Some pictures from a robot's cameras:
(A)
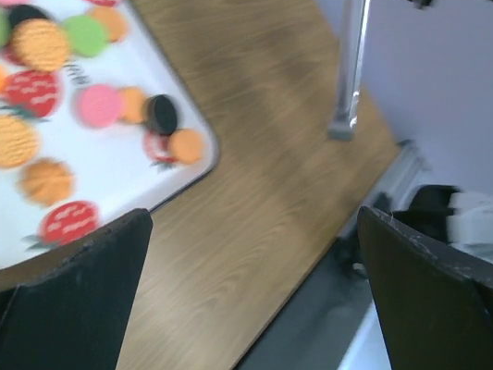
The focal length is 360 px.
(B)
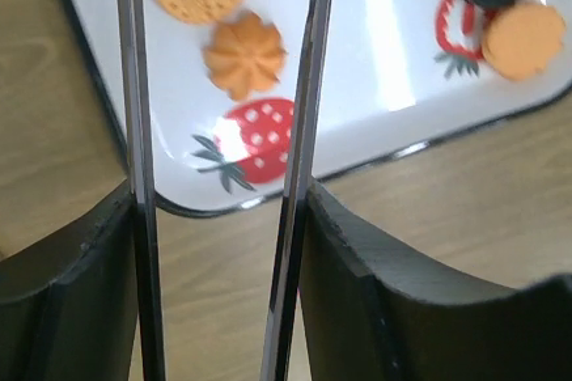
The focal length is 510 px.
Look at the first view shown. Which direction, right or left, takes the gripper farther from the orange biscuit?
Right
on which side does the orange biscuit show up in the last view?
Right
